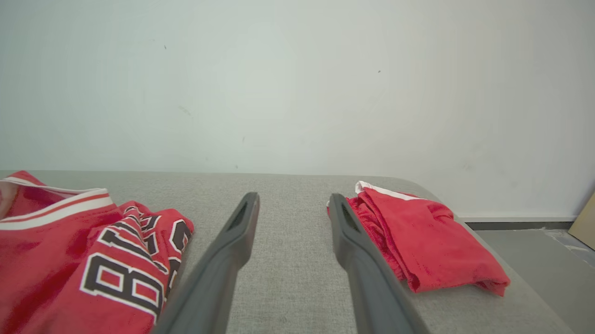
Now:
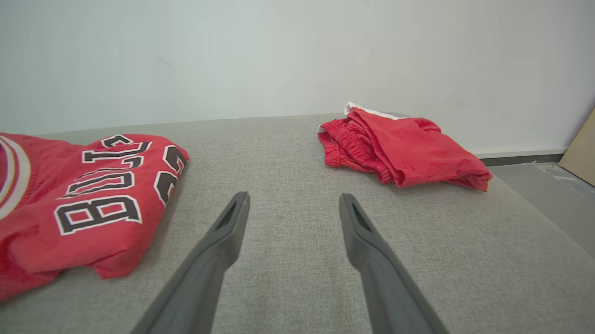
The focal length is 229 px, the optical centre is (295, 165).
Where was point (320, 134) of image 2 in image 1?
[329, 209]
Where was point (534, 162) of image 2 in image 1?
[543, 228]
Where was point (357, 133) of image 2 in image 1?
[369, 221]
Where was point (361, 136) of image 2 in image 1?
[373, 225]
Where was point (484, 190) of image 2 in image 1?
[501, 295]
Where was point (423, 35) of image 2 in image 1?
[431, 102]
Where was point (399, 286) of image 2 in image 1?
on the gripper
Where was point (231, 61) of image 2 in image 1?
[245, 113]
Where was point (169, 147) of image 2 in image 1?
[177, 223]
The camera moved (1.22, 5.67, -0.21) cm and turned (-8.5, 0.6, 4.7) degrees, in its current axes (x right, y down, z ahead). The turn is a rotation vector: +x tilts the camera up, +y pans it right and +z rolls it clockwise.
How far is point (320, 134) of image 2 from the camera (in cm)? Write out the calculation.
Same point in image 1: (329, 209)
Lens distortion: small
Without the rotation = (329, 209) rotated by (8.5, -0.6, -4.7) degrees = (328, 172)
Parallax in y = 172 - 134 = 38 px
Pixels from centre = 172 - 165 = 7 px
Depth = (focal length · move down - pixels from centre · move ahead) / parallax = (229 · 5.67 - 7 · (-0.21)) / 38 = (1298.43 - (-1.47)) / 38 = 1299.9 / 38 = 34.2 cm
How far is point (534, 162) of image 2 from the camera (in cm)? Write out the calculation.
Same point in image 1: (543, 228)
Lens distortion: too large to triangulate
Depth ≈ 90.4 cm
